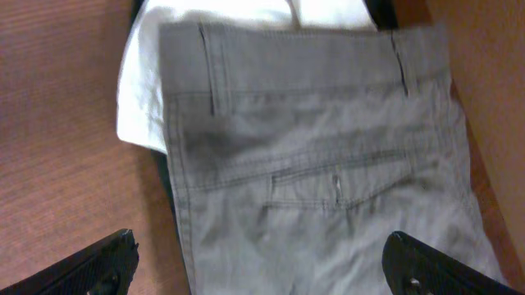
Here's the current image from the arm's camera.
(1) Check the wrist cam and decide if the hand goes up or down to aim at the white shirt at x=268, y=15.
A. up
B. down
Solution: A
(2) How far from the tips of my gripper is the grey cloth at x=317, y=177?
A. 3.6 centimetres
B. 6.7 centimetres
C. 23.7 centimetres
D. 12.6 centimetres
Solution: D
(3) Checking: how far is the white shirt at x=268, y=15 from my camera right now?
A. 19.6 centimetres
B. 5.8 centimetres
C. 8.7 centimetres
D. 13.0 centimetres
Solution: A
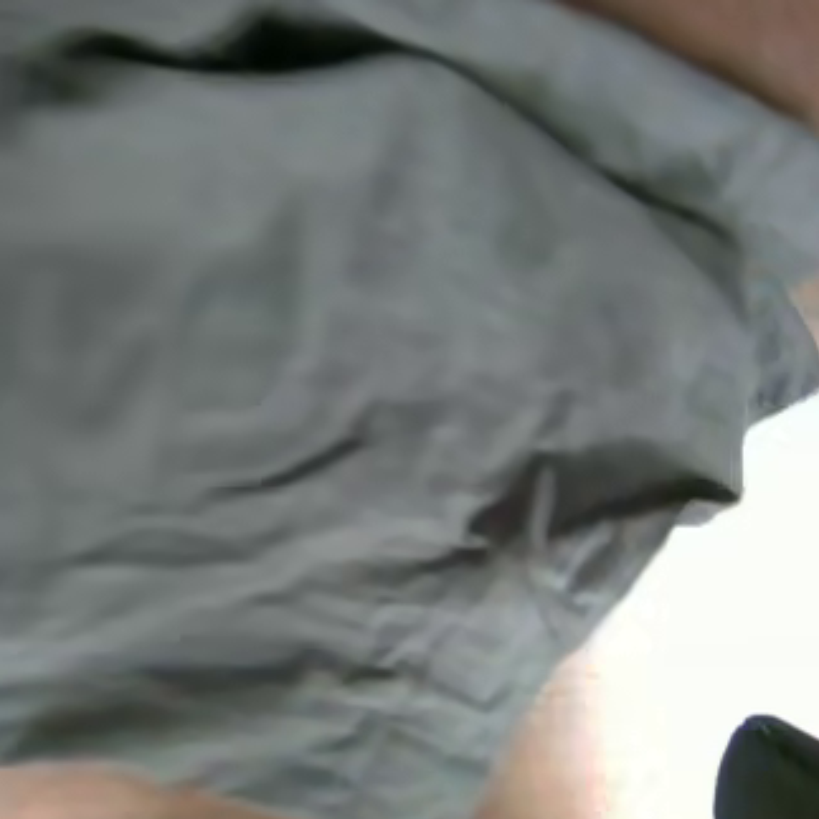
(4) How far from the tips of my gripper is the grey cloth at x=166, y=358?
A. 21.1 centimetres
B. 8.7 centimetres
C. 13.6 centimetres
D. 32.7 centimetres
Solution: A
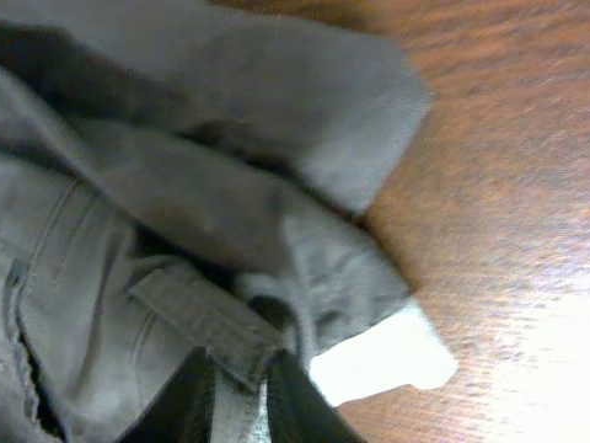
(5) How far from the tips of my gripper is the grey cloth at x=55, y=179?
A. 18.6 centimetres
B. 9.5 centimetres
Solution: B
